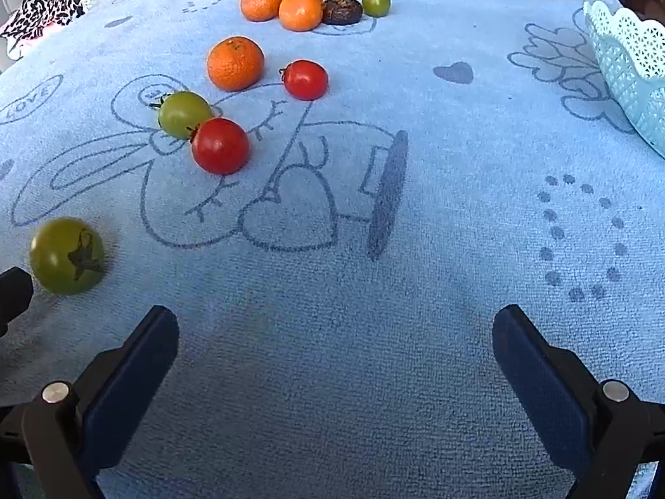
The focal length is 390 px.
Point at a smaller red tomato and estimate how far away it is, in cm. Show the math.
Location: (305, 78)
Edges: (285, 90), (325, 70)
Apparent span = √((325 - 285)² + (90 - 70)²) = 45 px
Physical span ≈ 2.8 cm
Distance = focal length · physical span / apparent span = 390 · 2.8 / 45 = 24.3 cm
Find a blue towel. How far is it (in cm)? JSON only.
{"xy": [431, 293], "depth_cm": 14.4}
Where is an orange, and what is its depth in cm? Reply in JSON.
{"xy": [236, 63], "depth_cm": 23.7}
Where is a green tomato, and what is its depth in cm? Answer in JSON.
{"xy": [68, 255], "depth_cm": 12.8}
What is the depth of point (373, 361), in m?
0.125
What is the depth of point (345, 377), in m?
0.121
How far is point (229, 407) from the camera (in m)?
0.112
